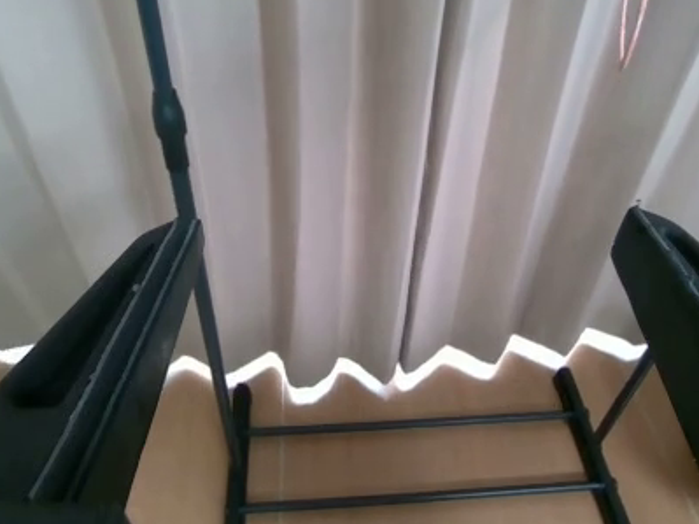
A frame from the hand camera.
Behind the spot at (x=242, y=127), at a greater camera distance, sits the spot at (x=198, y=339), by 37.3 cm.
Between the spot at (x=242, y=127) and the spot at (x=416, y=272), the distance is 42.4 cm.
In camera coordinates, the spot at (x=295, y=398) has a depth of 131.5 cm.
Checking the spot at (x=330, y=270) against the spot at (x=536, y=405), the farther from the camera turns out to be the spot at (x=536, y=405).
